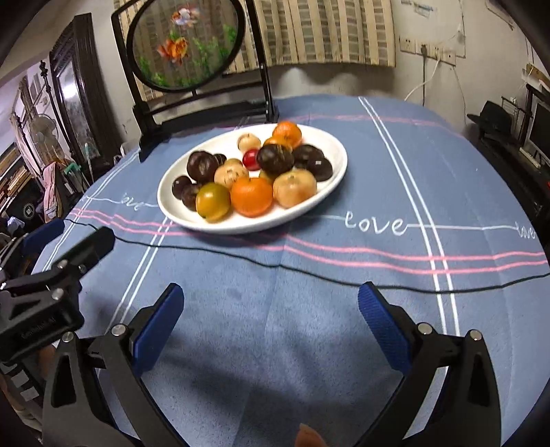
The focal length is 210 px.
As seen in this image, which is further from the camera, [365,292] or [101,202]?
[101,202]

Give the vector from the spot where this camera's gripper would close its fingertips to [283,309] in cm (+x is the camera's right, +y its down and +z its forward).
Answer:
(0.7, 2.9, 2.4)

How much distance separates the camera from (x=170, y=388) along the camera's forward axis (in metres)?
0.11

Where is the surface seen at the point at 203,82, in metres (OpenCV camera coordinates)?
(-0.155, -0.318, 0.376)

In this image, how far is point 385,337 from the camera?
73mm

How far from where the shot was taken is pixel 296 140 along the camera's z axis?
0.983 ft

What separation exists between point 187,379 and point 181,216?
17.1 centimetres

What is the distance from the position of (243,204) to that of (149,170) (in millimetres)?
303

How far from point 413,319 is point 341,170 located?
161 mm

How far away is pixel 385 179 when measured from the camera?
231 mm

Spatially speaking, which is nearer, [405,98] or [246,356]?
[246,356]

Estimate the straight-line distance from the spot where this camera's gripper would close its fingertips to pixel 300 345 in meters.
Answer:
0.05

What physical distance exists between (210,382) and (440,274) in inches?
8.11

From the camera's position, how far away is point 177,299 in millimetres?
98

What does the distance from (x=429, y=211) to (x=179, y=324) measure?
0.894 ft

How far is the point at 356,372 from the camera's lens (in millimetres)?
108

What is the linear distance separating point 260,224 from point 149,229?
169mm

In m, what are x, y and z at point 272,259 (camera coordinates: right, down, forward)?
(0.000, 0.031, 0.191)

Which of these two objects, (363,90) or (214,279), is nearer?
(214,279)

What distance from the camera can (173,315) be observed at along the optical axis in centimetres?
9.1

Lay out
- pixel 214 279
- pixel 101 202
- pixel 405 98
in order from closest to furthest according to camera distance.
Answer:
1. pixel 214 279
2. pixel 101 202
3. pixel 405 98

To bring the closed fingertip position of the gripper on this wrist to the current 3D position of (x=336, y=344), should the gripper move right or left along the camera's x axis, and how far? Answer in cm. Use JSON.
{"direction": "right", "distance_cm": 4.4}

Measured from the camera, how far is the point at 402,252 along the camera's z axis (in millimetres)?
164

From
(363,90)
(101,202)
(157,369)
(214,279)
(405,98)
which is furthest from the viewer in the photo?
(363,90)

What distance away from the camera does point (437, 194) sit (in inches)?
7.70

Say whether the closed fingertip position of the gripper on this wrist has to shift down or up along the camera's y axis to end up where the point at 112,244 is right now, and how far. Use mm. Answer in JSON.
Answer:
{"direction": "up", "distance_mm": 23}

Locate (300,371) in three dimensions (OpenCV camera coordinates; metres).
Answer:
(0.019, 0.100, 0.117)
